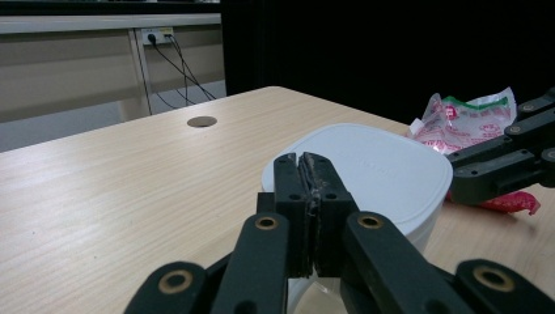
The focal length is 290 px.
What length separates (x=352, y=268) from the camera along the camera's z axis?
0.239 ft

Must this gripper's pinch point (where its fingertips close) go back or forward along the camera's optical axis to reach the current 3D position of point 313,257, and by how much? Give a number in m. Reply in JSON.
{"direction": "back", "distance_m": 0.027}

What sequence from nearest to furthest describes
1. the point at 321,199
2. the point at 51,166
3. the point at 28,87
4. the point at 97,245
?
the point at 321,199
the point at 97,245
the point at 51,166
the point at 28,87

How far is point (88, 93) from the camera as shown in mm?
1542

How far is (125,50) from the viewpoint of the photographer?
1561 mm

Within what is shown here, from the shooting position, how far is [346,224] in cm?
7.3

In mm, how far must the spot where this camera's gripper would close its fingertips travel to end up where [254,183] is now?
214

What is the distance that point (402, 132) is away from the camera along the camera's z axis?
454 millimetres

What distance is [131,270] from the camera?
219mm

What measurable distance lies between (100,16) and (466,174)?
1.76m

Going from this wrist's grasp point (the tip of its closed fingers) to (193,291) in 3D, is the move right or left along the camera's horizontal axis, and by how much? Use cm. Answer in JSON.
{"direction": "left", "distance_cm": 2.6}

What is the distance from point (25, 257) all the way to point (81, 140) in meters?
0.23

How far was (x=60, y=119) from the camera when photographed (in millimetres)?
1743

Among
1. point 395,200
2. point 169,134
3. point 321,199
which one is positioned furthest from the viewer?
point 169,134

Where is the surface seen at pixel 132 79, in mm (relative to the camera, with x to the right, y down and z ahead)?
(-845, -456, 1648)

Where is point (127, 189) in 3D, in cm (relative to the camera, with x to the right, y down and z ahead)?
(-16.5, 3.5, 31.0)

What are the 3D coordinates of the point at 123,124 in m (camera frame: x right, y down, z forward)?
(-0.252, -0.053, 0.462)

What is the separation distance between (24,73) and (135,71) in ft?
1.62

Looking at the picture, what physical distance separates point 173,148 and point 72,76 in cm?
146.8

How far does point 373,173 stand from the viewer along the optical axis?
0.461ft

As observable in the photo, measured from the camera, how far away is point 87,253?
0.23 metres

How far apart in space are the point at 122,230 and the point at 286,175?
222 mm

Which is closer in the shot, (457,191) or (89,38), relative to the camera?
(457,191)

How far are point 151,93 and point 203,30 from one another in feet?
1.68

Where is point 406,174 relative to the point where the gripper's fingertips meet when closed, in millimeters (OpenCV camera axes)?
(53, 1, 24)

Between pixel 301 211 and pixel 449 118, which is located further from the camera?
pixel 449 118

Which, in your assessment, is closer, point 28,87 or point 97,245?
point 97,245
